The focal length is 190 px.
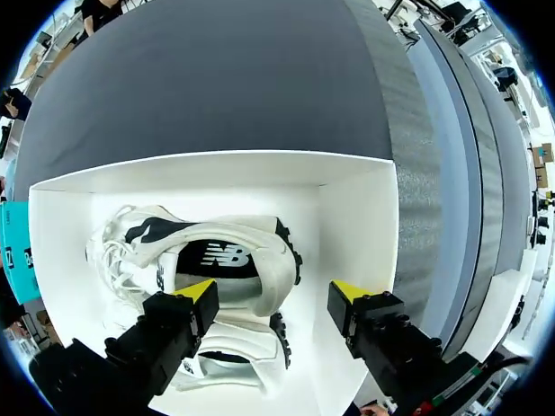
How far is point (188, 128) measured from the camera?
0.219 metres

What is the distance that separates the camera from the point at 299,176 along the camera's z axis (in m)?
0.156

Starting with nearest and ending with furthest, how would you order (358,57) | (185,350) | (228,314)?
(185,350) → (228,314) → (358,57)

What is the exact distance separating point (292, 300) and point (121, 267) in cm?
20.6

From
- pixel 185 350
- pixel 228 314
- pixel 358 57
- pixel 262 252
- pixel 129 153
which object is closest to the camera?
pixel 185 350

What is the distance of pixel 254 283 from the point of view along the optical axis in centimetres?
17.8

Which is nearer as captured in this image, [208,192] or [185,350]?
[185,350]

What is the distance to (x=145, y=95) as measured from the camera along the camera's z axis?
0.699 ft

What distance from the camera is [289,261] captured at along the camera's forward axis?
5.40 inches

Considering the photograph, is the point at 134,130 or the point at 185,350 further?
the point at 134,130

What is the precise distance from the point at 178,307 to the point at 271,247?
0.080 metres

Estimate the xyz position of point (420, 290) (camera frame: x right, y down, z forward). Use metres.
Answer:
(0.261, 0.149, 0.248)

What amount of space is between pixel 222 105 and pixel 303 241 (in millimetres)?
207

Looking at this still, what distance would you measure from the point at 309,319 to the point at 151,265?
20.9 cm

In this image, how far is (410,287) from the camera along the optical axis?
0.246 m

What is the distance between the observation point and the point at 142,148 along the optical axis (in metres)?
0.215

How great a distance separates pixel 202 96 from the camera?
220mm

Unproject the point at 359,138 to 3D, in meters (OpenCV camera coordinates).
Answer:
(0.114, -0.096, 0.234)

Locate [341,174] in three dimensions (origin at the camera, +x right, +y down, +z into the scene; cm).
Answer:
(4.9, -2.6, 13.9)

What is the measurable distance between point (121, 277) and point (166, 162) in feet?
0.451

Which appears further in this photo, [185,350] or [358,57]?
[358,57]

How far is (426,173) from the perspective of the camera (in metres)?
0.244

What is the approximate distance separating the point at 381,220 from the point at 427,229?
0.239 metres
